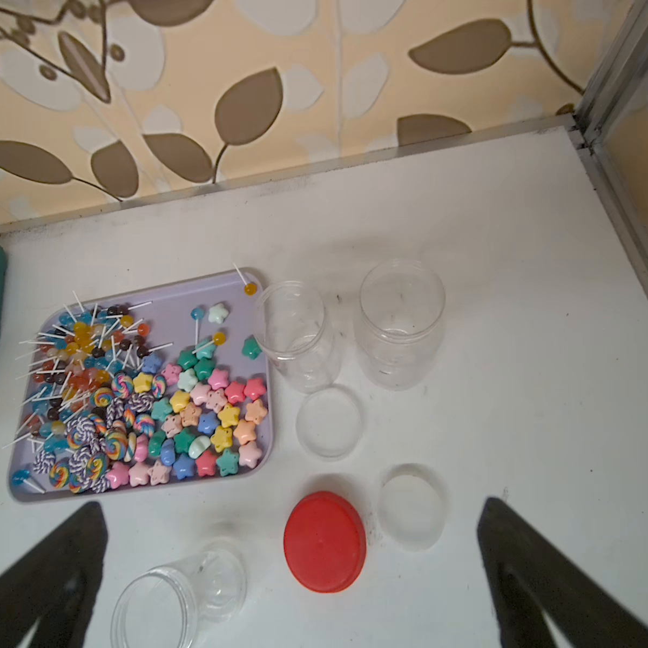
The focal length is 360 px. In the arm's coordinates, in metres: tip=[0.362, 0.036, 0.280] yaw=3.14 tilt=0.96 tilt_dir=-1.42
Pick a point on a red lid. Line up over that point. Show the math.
Red lid: pixel (324, 541)
Going straight down, the gripper lands at: (345, 522)
Offset right in the image ≈ -0.018 m
Offset up in the image ≈ -0.013 m
Image right, in the arm's axes = (cos(yaw), sin(yaw)) = (cos(3.14), sin(3.14)) = (-1.000, 0.002)
Image up, in the arm's axes = (-sin(yaw), cos(yaw)) = (-0.002, -1.000)
Move = offset right × image right + offset up × image up = -0.018 × (-1.000, 0.002) + (-0.013) × (-0.002, -1.000) = (0.018, 0.013) m
Goal = tip + move = (0.362, 0.036) + (0.018, 0.013) = (0.380, 0.049) m
Length of the move = √(0.018² + 0.013²) = 0.022 m
Lined up to begin with (within 0.02 m)? 0.022 ≥ 0.02, so no
